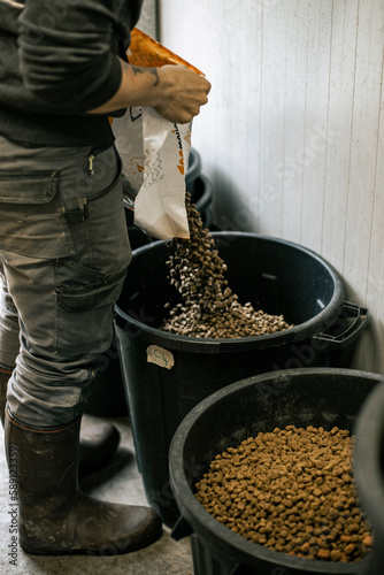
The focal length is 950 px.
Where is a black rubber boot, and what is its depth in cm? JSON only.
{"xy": [66, 500], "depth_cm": 192.3}
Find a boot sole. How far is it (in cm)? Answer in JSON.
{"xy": [91, 551], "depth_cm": 195.2}
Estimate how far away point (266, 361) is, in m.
1.81
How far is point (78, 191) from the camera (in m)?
1.64
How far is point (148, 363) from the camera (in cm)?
188.6
